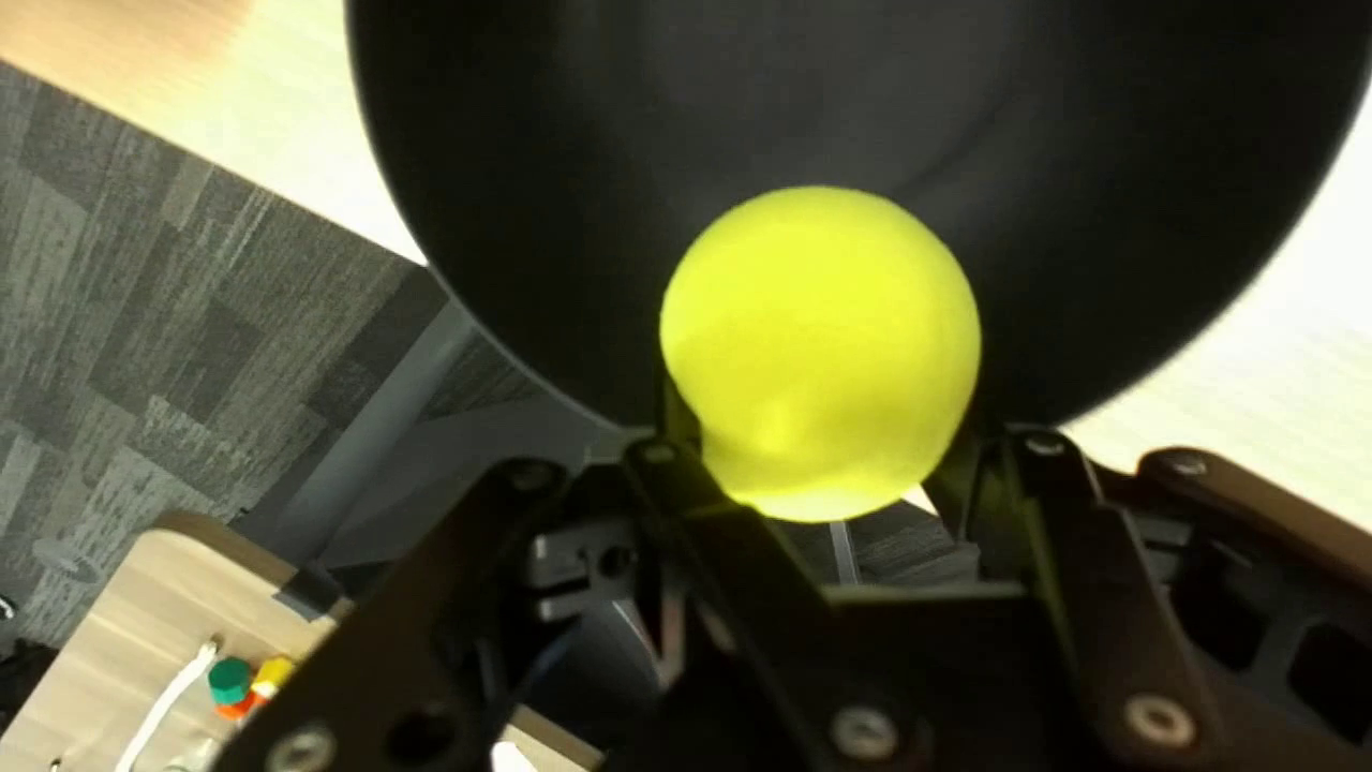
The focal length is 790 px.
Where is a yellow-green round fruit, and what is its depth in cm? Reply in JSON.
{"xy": [821, 323], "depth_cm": 13.9}
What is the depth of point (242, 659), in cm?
86.4
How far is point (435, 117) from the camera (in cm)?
16.6
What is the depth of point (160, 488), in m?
2.04
